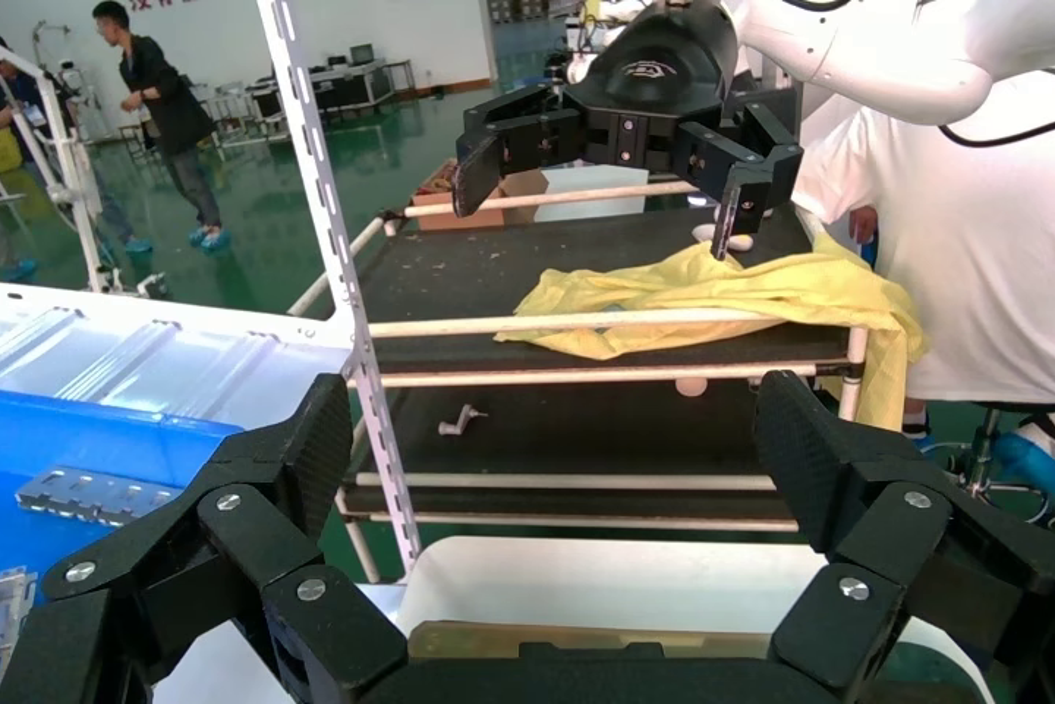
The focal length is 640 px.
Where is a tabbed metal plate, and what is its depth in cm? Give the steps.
Pixel: (91, 497)
Edges: (92, 521), (101, 475)
Span in the image = sqrt((101 - 92)^2 + (521 - 475)^2) = 47 px
True span ≈ 3.6 cm
Depth = focal length * true span / span in the image = 640 * 3.6 / 47 = 49.0 cm
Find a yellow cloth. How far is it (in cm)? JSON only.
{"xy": [816, 289], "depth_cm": 107.1}
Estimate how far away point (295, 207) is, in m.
4.703
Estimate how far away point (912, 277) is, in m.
1.224
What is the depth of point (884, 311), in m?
1.031
